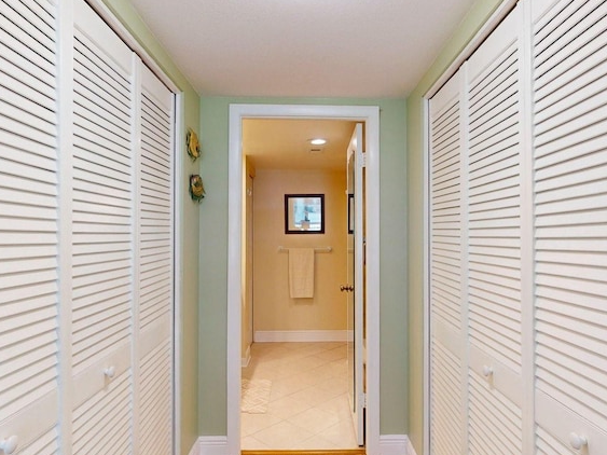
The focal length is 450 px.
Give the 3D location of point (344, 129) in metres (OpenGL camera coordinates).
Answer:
(0.33, 0.78, -3.57)

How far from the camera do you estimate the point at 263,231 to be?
224 inches

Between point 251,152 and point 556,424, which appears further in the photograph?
point 251,152

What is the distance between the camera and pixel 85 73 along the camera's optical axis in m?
1.37

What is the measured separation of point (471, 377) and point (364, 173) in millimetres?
1441

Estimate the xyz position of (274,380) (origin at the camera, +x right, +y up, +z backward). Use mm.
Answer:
(-271, -1430, -4220)

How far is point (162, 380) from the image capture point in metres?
2.13

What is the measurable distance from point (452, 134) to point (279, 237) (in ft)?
12.7

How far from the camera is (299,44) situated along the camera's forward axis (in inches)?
76.9

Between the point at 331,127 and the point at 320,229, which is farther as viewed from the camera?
the point at 320,229

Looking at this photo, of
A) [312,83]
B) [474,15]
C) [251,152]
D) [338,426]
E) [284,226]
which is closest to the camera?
[474,15]

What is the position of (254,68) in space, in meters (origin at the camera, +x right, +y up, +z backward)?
(-0.24, 0.79, -2.24)

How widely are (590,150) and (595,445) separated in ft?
2.13

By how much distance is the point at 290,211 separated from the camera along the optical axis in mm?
5682

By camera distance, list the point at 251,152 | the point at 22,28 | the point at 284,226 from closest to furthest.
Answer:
the point at 22,28, the point at 251,152, the point at 284,226

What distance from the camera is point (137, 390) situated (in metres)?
1.78

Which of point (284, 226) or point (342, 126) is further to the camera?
point (284, 226)

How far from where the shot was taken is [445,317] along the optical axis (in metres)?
2.07

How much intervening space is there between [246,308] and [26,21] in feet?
13.4

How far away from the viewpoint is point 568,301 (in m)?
1.07

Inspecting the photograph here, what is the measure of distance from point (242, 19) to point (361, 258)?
62.4 inches

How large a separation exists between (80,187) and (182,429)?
160cm

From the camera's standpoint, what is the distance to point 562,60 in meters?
1.10
